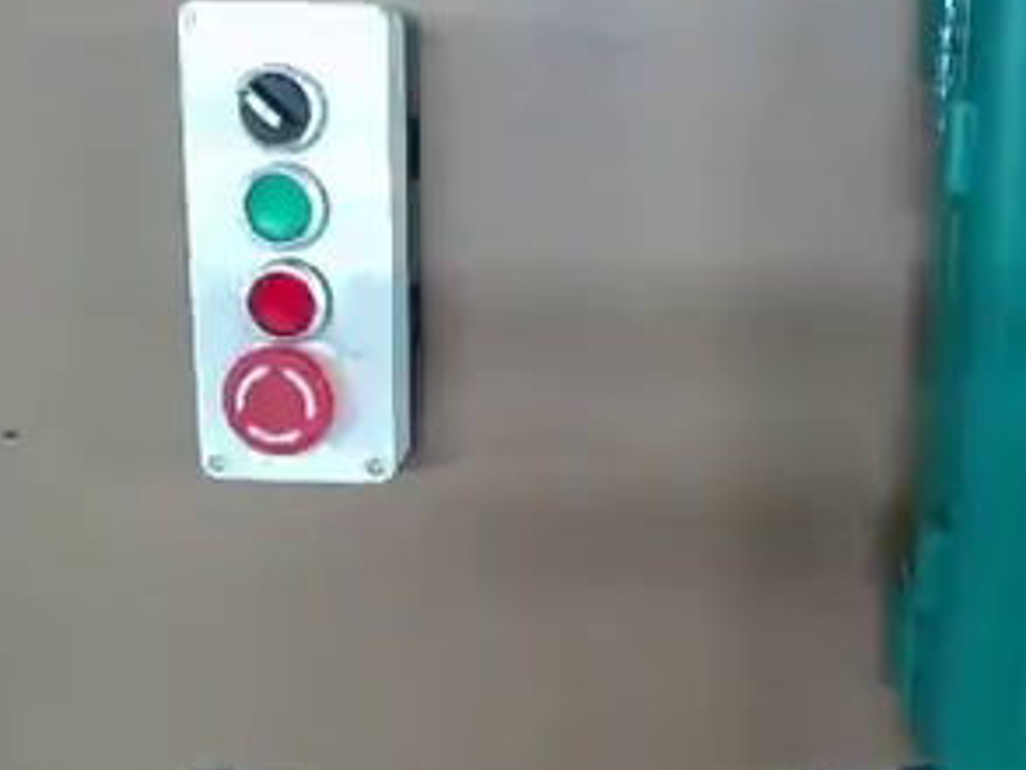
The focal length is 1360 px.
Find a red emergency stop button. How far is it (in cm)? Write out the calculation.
Location: (274, 386)
Opposite edges: (225, 400), (334, 400)
Size in pixels = 334 - 225 = 109 px
Physical size: about 3.8 cm
Depth = focal length * physical size / size in pixels = 1360 * 3.8 / 109 = 47.4 cm
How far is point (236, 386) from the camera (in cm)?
47.0
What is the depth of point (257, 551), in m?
0.571
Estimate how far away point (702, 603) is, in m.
0.575
